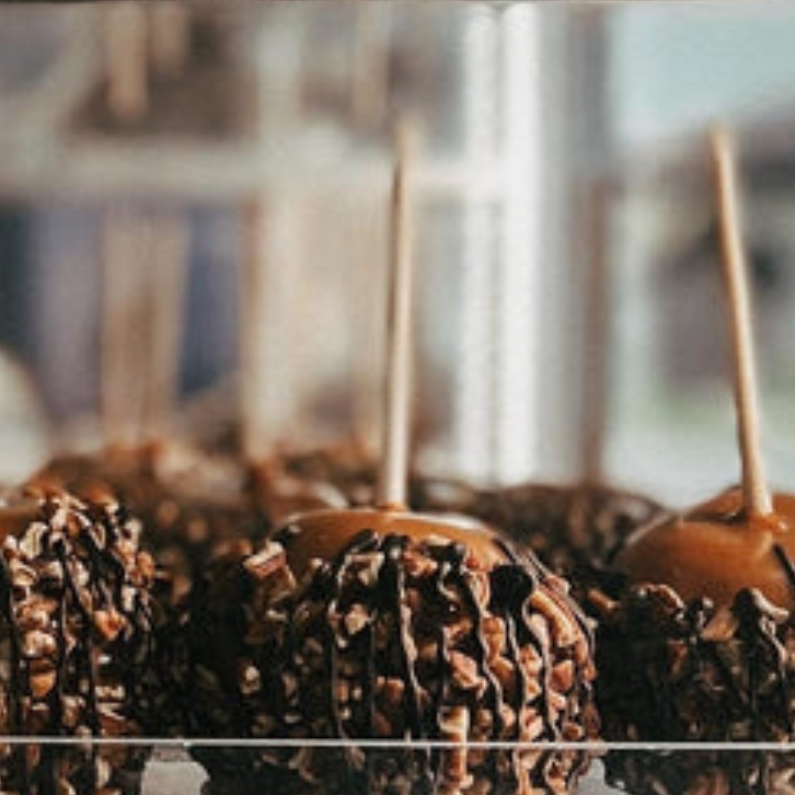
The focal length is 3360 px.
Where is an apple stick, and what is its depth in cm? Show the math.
Location: (740, 326)
Edge pixels: (721, 129), (757, 517)
Span in pixels = sqrt((757 - 721)**2 + (517 - 129)**2) = 390 px
Physical span ~ 9.4 cm
Depth = focal length * physical span / span in pixels = 3360 * 9.4 / 390 = 81.0 cm
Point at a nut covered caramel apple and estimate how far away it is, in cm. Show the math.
Location: (386, 681)
Edge pixels: (188, 675), (592, 688)
Span in pixels = sqrt((592 - 188)**2 + (688 - 675)**2) = 404 px
Physical span ~ 9.0 cm
Depth = focal length * physical span / span in pixels = 3360 * 9.0 / 404 = 74.9 cm
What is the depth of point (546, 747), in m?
0.730
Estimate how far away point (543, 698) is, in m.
0.743
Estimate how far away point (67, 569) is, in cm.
76.9
